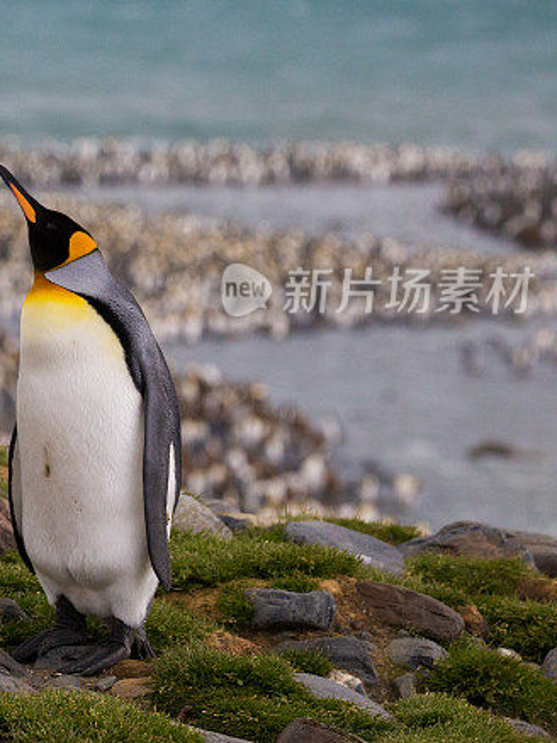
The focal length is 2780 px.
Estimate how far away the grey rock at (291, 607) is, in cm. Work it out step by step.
Edges: (251, 609), (336, 609)
Actual span ~ 34.9 cm
Apparent span = 336 - 251 = 85 px
Distance from the camera = focal length * actual span / apparent span = 2780 * 34.9 / 85 = 1141.4 cm
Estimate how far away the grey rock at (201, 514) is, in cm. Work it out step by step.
Edges: (174, 512), (233, 533)
Actual span ~ 32.6 cm
Apparent span = sqrt((233 - 174)**2 + (533 - 512)**2) = 63 px
Distance from the camera = focal length * actual span / apparent span = 2780 * 32.6 / 63 = 1438.5 cm
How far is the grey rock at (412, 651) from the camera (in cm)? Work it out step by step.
Edges: (384, 649), (446, 657)
Actual span ~ 25.0 cm
Apparent span = sqrt((446 - 384)**2 + (657 - 649)**2) = 63 px
Distance from the camera = focal length * actual span / apparent span = 2780 * 25.0 / 63 = 1103.2 cm
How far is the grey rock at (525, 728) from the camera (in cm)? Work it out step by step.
Edges: (502, 719), (549, 734)
Actual span ~ 18.0 cm
Apparent span = sqrt((549 - 502)**2 + (734 - 719)**2) = 49 px
Distance from the camera = focal length * actual span / apparent span = 2780 * 18.0 / 49 = 1021.2 cm
